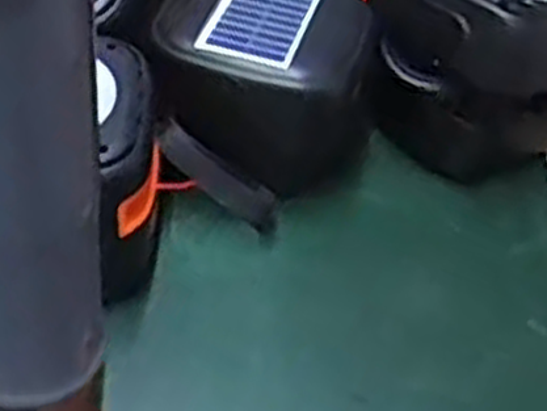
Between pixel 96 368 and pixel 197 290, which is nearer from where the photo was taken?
pixel 96 368

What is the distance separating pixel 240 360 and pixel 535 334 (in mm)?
140

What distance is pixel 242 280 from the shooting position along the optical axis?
1.612 ft

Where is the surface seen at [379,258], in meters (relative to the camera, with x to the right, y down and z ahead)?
(0.052, 0.026, 0.515)

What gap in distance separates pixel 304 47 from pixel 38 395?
31.7 centimetres

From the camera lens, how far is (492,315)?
0.499 m

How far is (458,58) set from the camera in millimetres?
521

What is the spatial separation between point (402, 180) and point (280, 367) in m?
0.149

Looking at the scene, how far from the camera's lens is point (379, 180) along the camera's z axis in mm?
560

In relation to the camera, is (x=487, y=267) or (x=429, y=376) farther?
(x=487, y=267)

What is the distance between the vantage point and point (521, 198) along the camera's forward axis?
22.15 inches

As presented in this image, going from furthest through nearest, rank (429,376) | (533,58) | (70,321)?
(533,58)
(429,376)
(70,321)

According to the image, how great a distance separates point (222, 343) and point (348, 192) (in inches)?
4.88

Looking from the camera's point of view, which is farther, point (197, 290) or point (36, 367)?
point (197, 290)

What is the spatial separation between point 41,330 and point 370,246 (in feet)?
1.089

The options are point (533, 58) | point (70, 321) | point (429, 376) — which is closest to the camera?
point (70, 321)

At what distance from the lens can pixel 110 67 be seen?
46.2 centimetres

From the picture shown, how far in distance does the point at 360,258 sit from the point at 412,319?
0.042 meters

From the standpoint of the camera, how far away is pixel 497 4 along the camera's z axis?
505mm

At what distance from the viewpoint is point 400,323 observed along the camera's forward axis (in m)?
0.489

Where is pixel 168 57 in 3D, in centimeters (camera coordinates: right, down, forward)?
(-5.0, -7.1, 49.2)

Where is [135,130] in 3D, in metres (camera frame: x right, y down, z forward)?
(-0.059, -0.032, 0.438)

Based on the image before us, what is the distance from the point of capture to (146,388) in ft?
1.474
